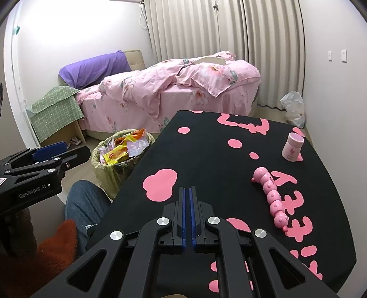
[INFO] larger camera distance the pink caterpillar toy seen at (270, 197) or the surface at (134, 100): The surface at (134, 100)
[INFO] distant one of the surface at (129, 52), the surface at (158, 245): The surface at (129, 52)
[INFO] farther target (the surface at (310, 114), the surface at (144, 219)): The surface at (310, 114)
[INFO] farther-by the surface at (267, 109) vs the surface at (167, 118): 112 cm
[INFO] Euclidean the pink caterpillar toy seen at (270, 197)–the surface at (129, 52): 282 cm
